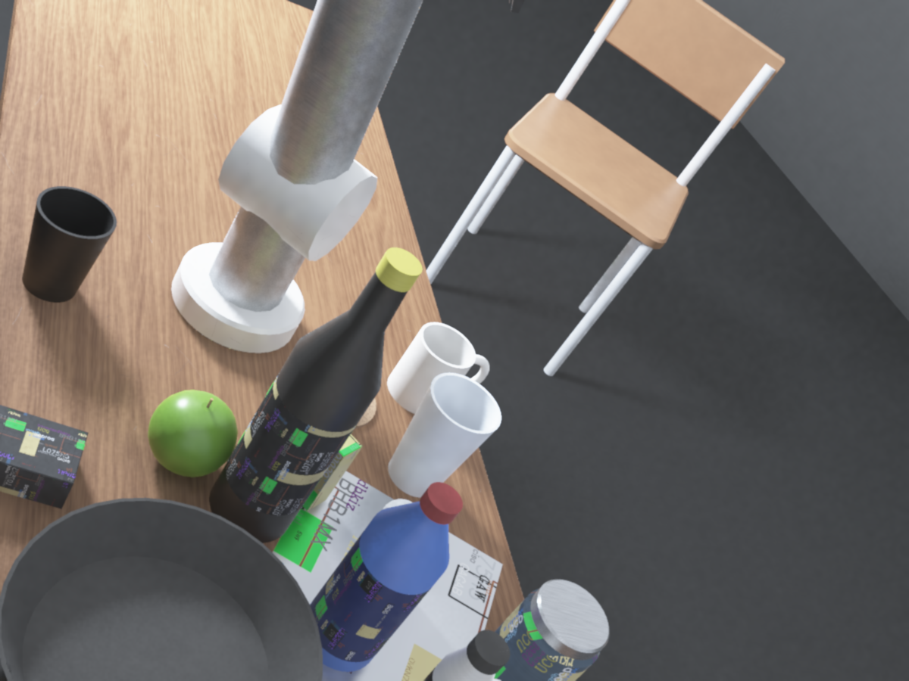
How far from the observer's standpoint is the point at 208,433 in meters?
0.923

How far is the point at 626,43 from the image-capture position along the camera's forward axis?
2.688 meters

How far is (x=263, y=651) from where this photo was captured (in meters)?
0.867

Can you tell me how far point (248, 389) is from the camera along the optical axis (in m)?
1.081

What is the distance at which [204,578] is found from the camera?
88.9 cm

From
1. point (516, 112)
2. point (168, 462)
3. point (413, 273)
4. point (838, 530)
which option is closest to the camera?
point (413, 273)

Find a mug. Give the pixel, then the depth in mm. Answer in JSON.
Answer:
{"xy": [428, 366], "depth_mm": 1147}

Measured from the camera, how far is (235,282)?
1.093 metres

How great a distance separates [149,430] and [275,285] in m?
0.226

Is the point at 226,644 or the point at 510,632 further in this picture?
the point at 510,632

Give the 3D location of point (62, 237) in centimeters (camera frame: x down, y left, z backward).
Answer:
(-9.2, 34.9, -97.3)

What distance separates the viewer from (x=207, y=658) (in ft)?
2.749

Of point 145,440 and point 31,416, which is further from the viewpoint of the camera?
point 145,440

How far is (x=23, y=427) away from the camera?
2.853 feet

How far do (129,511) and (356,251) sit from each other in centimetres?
57.1

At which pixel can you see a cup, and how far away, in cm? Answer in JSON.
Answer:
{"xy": [440, 435], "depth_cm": 103.0}

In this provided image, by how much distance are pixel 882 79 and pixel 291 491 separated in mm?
4237

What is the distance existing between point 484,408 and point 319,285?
29.4cm

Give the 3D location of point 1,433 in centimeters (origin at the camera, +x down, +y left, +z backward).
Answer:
(7.3, 35.5, -85.6)
